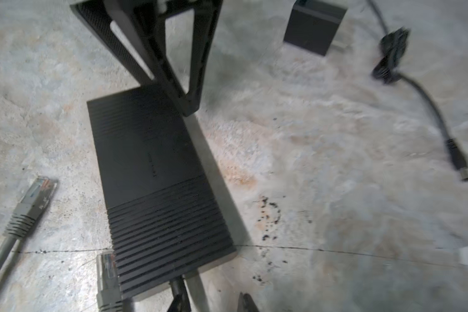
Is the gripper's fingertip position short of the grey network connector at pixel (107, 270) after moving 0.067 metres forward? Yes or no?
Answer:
no
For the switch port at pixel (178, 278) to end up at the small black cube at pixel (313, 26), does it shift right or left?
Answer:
right
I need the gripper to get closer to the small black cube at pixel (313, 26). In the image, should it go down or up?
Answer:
up
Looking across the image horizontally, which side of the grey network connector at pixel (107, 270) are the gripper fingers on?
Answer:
right
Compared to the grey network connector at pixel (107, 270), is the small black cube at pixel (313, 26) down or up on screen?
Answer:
up
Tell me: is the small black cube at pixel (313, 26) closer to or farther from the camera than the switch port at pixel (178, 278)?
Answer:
farther
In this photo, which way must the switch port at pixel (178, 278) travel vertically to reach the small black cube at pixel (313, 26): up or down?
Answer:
up
